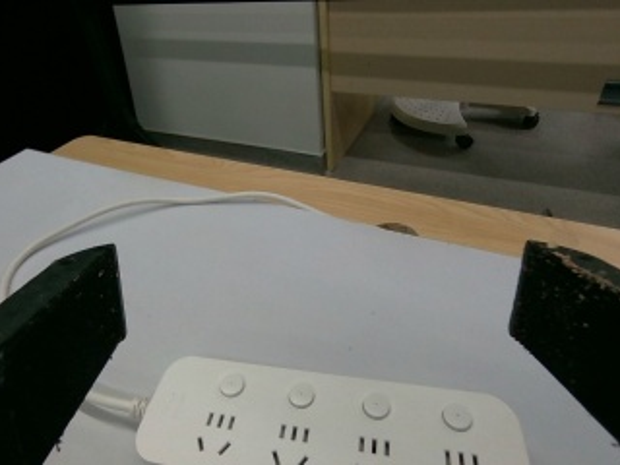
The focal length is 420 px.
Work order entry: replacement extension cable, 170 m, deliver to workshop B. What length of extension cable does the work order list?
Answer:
The work order lists 170 m of extension cable.
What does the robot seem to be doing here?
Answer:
Reaching toward a power strip
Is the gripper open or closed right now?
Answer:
Open
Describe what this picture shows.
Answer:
A white power strip with round buttons and a white cord lies on a pale sheet on a wooden table, between two dark gripper fingers, with office furniture in the background.
how far away is the spot seen at column 324, row 415 from the camera in this shot
Answer:
0.23m
